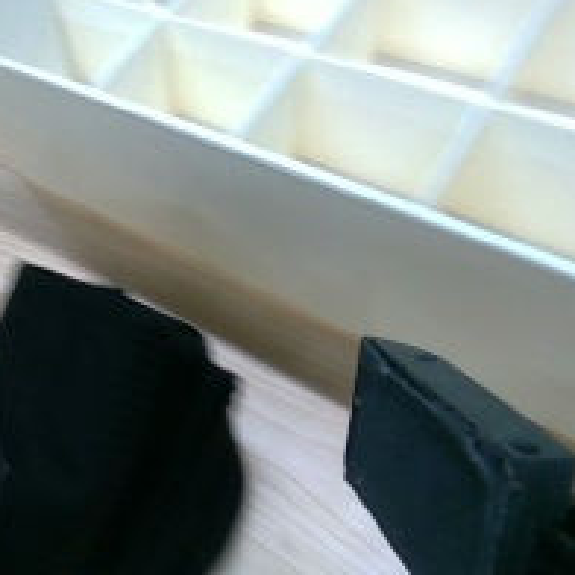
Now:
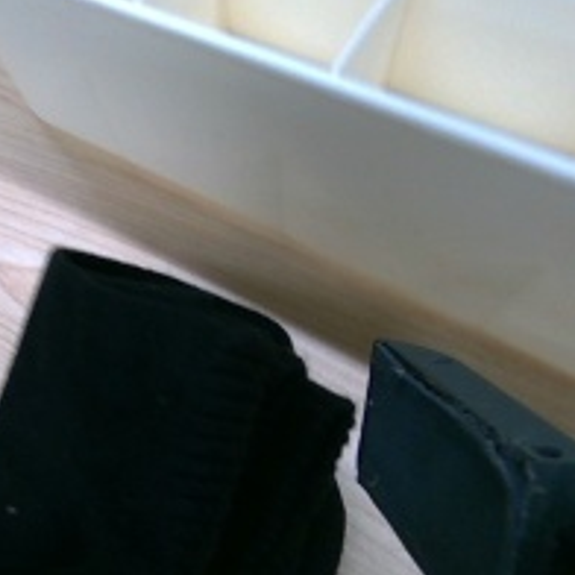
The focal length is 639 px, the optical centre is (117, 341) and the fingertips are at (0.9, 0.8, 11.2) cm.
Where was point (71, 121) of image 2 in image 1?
[53, 182]
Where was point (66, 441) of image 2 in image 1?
[22, 416]
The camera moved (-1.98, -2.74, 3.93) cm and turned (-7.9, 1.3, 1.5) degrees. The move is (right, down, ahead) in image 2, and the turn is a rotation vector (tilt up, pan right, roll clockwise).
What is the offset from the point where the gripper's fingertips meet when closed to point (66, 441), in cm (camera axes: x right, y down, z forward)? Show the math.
Match in image 1: (22, 416)
Lens distortion: small
Corrected for the turn = (22, 416) rotated by (7.9, -1.3, -1.5) degrees = (9, 330)
Disparity in y = 330 - 441 = -111 px
Pixels from centre = 330 - 341 = -11 px
Depth = (focal length · move down - pixels from centre · move ahead) / disparity = (639 · (-2.74) - (-11) · 3.93) / (-111) = (-1750.86 - (-43.23)) / (-111) = -1707.63 / (-111) = 15.4 cm
Right of the camera = (x - centre x) · depth / focal length = (66 - 117) · 15.4 / 639 = -1.2 cm
Down from the camera = (y - centre y) · depth / focal length = (441 - 341) · 15.4 / 639 = 2.4 cm
Offset = (right, down, depth) - fingertips = (-1.2, 2.4, 15.4) - (0.9, 0.8, 11.2) = (-2.1, 1.6, 4.2) cm
Between the fingers? no
